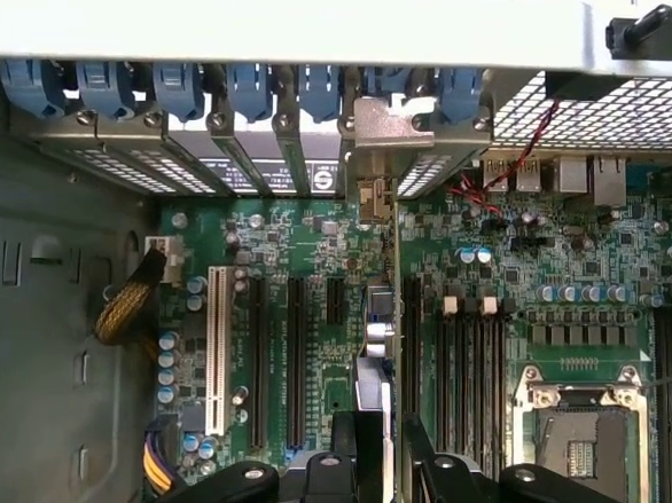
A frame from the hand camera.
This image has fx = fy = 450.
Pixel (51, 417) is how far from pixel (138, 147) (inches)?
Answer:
Best guess: 4.1 inches.
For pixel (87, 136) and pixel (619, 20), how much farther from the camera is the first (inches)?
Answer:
The gap is 1.4 inches.
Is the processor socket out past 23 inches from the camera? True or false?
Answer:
false
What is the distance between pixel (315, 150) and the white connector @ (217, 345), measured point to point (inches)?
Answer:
That's roughly 4.8 inches.
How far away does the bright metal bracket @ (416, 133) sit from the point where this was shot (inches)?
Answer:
About 5.4 inches.
